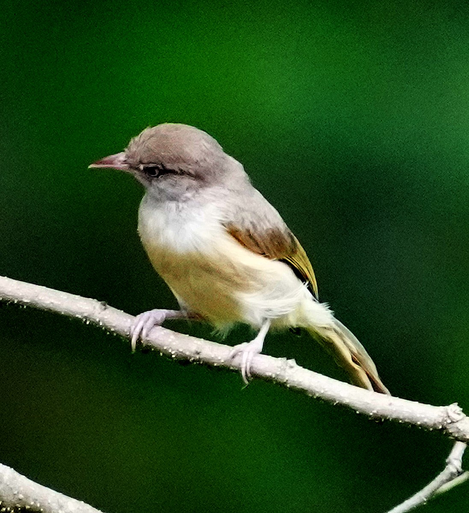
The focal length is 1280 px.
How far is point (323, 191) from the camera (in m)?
0.454
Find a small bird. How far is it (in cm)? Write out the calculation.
Pixel: (227, 248)
Edges: (130, 141), (381, 392)
Span in pixels = √((381 − 130)² + (392 − 141)²) = 355 px
Physical span ≈ 10.3 cm
Distance = focal length × physical span ÷ span in pixels = 1280 × 10.3 ÷ 355 = 37.1 cm
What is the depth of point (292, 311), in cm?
39.2
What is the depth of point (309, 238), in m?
0.454
